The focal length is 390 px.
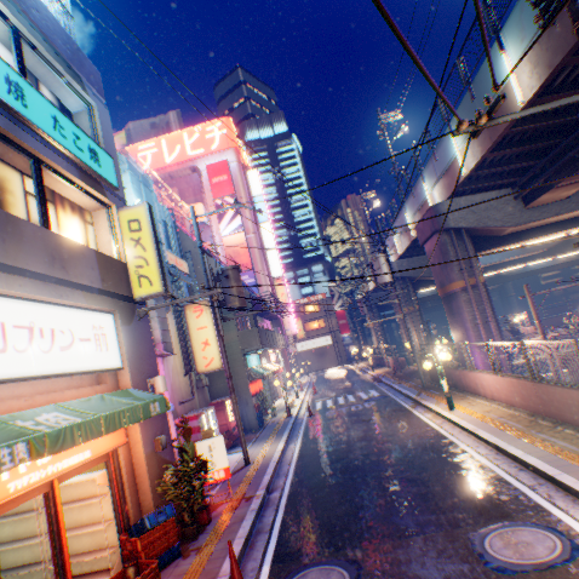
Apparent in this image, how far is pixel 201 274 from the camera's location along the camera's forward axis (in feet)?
73.6

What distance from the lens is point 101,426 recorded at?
5.96 m

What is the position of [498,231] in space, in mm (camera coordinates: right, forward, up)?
(10870, 20680, 2960)

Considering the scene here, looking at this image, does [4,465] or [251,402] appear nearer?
[4,465]

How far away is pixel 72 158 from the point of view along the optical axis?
8.70 meters

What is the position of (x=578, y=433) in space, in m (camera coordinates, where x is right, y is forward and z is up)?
(6.96, 9.45, -3.48)

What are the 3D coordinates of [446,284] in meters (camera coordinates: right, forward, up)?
(8.45, 21.22, 0.26)

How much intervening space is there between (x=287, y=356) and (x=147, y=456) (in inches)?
1393

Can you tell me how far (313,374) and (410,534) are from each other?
5180 centimetres

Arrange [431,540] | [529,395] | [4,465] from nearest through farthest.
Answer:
[4,465], [431,540], [529,395]

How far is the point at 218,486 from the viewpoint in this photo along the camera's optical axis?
38.9 ft

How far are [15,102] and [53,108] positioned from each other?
137 centimetres

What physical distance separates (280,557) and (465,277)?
16.7 metres

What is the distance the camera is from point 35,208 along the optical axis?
794 cm

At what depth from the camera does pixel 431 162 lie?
21098mm

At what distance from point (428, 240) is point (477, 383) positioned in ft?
30.8

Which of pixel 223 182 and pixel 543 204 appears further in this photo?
pixel 223 182

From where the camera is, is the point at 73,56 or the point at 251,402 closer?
the point at 73,56

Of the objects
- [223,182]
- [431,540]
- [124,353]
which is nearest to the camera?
[431,540]

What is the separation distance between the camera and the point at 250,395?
69.4 feet

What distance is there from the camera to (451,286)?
20.6m

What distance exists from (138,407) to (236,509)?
4.29 m

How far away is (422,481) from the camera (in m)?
9.21
